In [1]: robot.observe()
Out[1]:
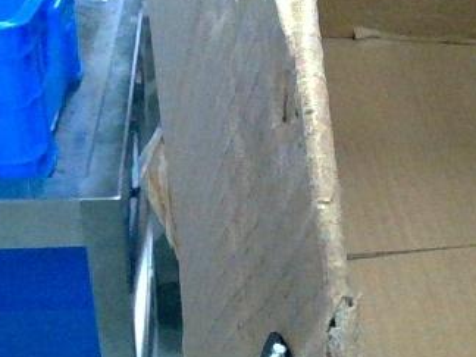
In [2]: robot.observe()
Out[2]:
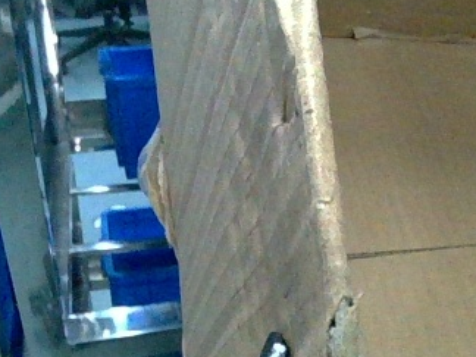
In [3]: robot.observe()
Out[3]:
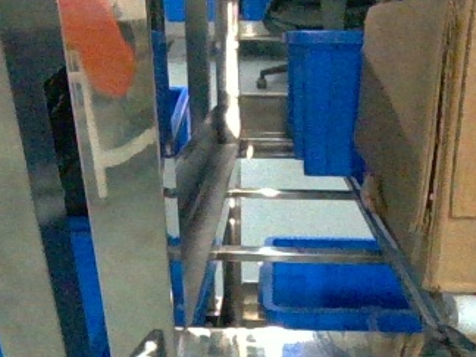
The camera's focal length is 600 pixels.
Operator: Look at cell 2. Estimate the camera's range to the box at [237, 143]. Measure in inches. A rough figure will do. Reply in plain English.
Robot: Looks like 5 inches.
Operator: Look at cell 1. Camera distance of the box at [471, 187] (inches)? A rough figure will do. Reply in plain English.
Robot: It's 13 inches away.
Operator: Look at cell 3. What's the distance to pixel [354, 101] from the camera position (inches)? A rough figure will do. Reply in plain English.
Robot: Close to 27 inches.
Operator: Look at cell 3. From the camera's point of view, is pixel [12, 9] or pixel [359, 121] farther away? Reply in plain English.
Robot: That would be pixel [359, 121].
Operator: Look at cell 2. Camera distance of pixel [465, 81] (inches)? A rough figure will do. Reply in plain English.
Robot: Pixel [465, 81] sits about 15 inches away.
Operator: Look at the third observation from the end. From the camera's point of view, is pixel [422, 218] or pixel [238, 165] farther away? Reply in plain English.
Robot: Pixel [422, 218], it's more distant.
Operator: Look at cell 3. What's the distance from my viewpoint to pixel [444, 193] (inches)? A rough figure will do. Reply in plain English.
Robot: Roughly 14 inches.
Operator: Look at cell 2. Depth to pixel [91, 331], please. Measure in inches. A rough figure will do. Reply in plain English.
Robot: Roughly 23 inches.
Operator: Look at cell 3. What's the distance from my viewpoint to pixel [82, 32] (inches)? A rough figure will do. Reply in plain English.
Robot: Roughly 10 inches from the viewpoint.
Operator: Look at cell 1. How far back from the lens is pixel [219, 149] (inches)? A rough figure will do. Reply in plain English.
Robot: 6 inches, roughly.
